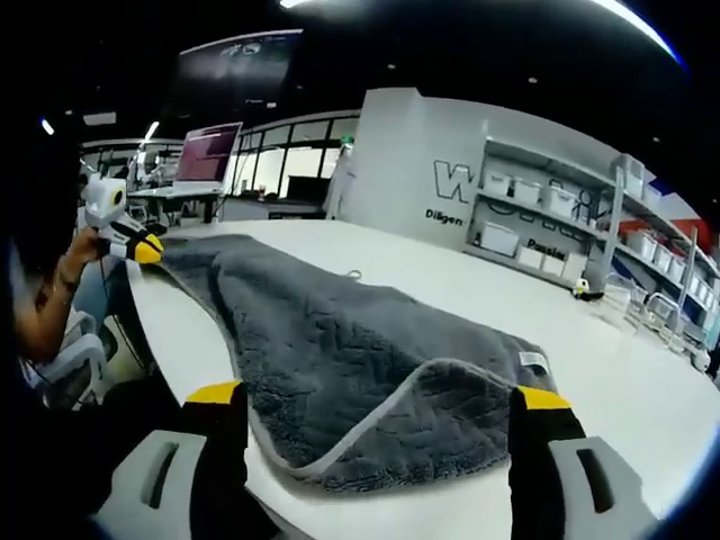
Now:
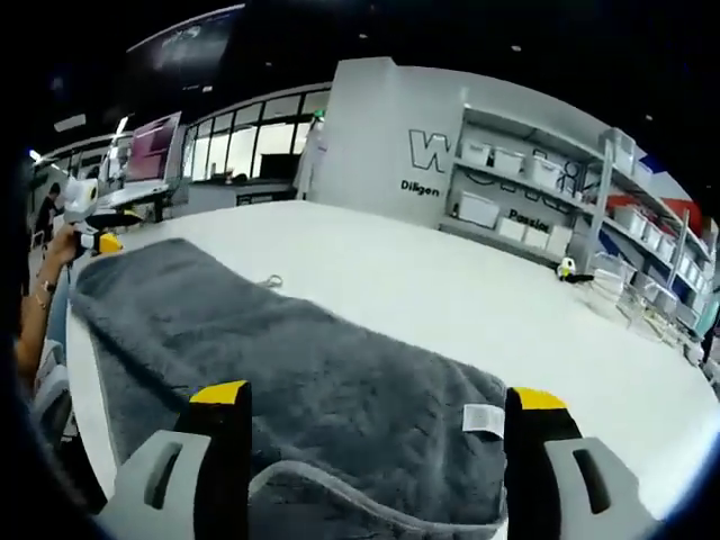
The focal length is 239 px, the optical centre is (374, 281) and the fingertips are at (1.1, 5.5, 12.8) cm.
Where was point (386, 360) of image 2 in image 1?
[459, 327]
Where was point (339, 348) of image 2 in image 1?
[425, 317]
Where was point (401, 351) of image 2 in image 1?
[466, 323]
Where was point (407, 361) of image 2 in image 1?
[473, 329]
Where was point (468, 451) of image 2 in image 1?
[527, 377]
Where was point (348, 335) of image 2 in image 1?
[428, 311]
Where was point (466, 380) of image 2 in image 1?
[515, 342]
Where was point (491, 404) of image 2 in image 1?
[536, 353]
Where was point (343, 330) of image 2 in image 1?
[424, 308]
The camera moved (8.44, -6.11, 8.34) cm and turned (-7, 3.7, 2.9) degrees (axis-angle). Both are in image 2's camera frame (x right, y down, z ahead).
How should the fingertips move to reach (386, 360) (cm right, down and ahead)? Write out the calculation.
Match in image 1: (459, 327)
Lens distortion: small
With the camera's turn undone = (459, 327) rotated by (7, -3.7, -2.9) degrees = (442, 293)
Disparity in y = 293 - 360 = -67 px
Pixels from centre = 293 - 281 = 12 px
Depth = (focal length · move down - pixels from centre · move ahead) / disparity = (239 · (-6.11) - 12 · 8.34) / (-67) = (-1460.29 - 100.08) / (-67) = -1560.37 / (-67) = 23.3 cm
Right of the camera ≈ 1.2 cm
Down from the camera ≈ 8.1 cm
Offset = (right, down, depth) - fingertips = (1.2, 8.1, 23.3) - (1.1, 5.5, 12.8) = (0.1, 2.6, 10.5) cm
Between the fingers? no
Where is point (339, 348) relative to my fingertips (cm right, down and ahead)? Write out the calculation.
Match in image 1: (425, 317)
Lens distortion: small
With the camera's turn undone = (425, 317) rotated by (7, -3.7, -2.9) degrees = (410, 285)
Disparity in x = 410 - 339 = 71 px
Pixels from centre = 410 - 374 = 36 px
Depth = (focal length · move right - pixels from centre · move ahead) / disparity = (239 · 8.44 - 36 · 8.34) / 71 = (2017.16 - 300.24) / 71 = 1716.92 / 71 = 24.2 cm
Right of the camera ≈ -3.7 cm
Down from the camera ≈ 7.1 cm
Offset = (right, down, depth) - fingertips = (-3.7, 7.1, 24.2) - (1.1, 5.5, 12.8) = (-4.8, 1.6, 11.4) cm
Between the fingers? no
